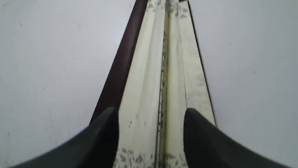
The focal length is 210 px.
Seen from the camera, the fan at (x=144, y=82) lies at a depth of twenty-two centimetres.
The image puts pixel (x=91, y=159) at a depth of seven centimetres.
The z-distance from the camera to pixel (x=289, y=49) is twenty-one centimetres.
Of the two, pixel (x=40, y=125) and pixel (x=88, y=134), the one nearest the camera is pixel (x=88, y=134).
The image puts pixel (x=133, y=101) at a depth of twenty-two centimetres.
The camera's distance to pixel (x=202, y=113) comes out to twenty-one centimetres.
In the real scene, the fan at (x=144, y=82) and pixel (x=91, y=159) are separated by sixteen centimetres, point to point.
